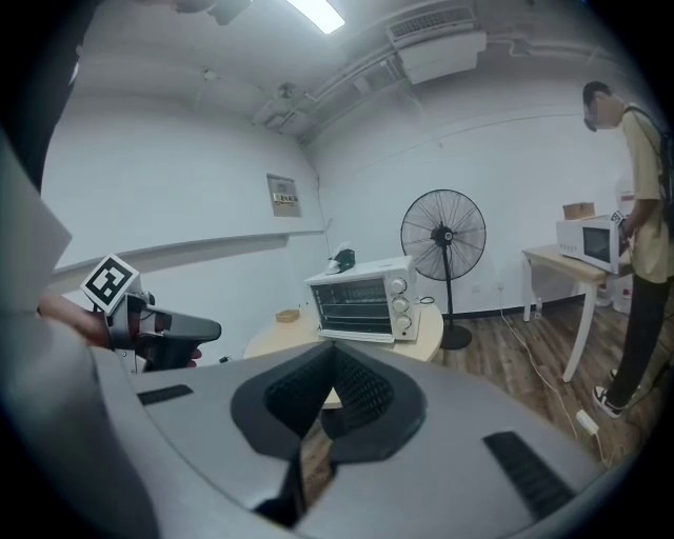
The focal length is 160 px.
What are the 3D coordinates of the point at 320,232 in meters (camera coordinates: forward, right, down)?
(2.328, -0.211, -0.500)

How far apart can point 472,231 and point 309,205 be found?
1965 millimetres

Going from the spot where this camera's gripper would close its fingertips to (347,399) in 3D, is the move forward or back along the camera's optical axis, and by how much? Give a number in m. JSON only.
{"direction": "back", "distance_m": 0.022}

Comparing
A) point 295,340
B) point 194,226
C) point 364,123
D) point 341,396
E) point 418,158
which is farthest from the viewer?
point 364,123

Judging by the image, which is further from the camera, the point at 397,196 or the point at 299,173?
the point at 299,173

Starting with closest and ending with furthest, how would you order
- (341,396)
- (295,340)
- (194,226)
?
(341,396), (295,340), (194,226)

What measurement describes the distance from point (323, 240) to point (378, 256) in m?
0.854

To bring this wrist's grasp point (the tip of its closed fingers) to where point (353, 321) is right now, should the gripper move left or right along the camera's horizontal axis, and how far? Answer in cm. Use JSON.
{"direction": "right", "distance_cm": 8.3}

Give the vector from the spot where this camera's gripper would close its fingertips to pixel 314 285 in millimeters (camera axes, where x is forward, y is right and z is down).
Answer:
(577, -82, 35)

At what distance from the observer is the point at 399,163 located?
1650 mm

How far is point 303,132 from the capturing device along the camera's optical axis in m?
2.036

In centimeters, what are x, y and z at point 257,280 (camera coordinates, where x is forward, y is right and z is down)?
(160.4, -82.9, 16.0)

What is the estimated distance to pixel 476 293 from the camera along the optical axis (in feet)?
4.778

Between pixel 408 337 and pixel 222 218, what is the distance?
163.0 centimetres

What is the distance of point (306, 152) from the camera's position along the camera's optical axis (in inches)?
89.36

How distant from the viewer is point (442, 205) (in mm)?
1152

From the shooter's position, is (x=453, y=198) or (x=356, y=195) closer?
(x=453, y=198)

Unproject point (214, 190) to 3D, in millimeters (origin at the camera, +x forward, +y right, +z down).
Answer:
(1192, -1121, -705)

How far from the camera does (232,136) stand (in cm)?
130.8

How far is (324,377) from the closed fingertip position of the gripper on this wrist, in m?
0.025

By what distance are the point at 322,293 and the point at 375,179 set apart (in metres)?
1.783

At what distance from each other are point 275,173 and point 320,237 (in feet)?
3.515

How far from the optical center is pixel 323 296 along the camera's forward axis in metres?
0.691

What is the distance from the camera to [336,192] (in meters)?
2.199

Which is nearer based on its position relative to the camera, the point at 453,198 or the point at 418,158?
the point at 453,198

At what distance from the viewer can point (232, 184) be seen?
4.375 ft

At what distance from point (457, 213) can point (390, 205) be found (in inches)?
32.98
